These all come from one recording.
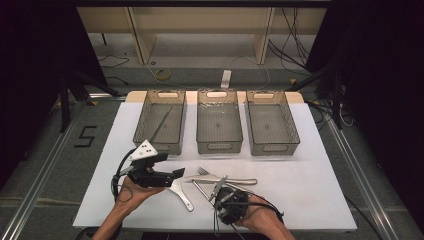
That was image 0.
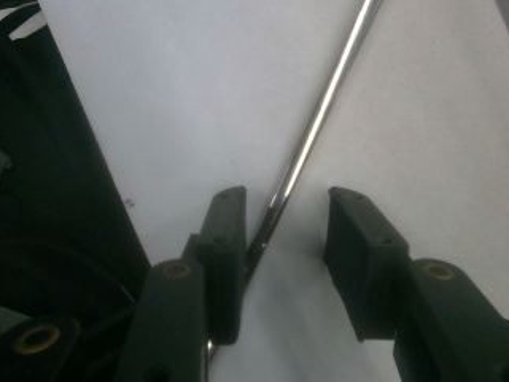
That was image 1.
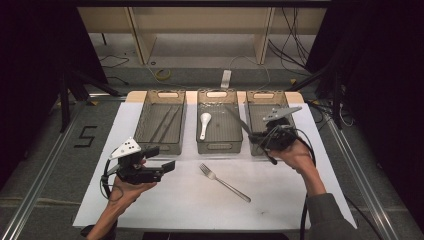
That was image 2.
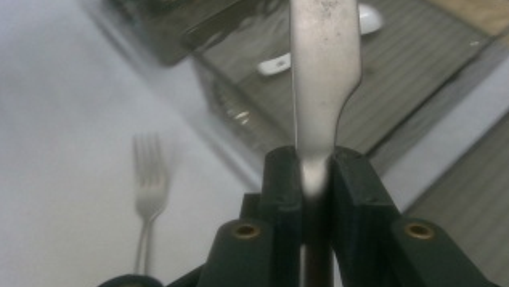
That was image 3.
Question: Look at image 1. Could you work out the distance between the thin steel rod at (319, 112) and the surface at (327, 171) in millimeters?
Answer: Roughly 19mm.

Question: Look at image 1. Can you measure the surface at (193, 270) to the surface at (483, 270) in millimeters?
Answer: approx 98mm

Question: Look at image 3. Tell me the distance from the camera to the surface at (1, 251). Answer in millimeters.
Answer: That's 260mm.

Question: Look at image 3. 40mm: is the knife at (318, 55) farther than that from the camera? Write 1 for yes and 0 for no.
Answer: 1

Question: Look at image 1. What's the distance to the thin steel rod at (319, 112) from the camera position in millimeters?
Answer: 112mm or so.

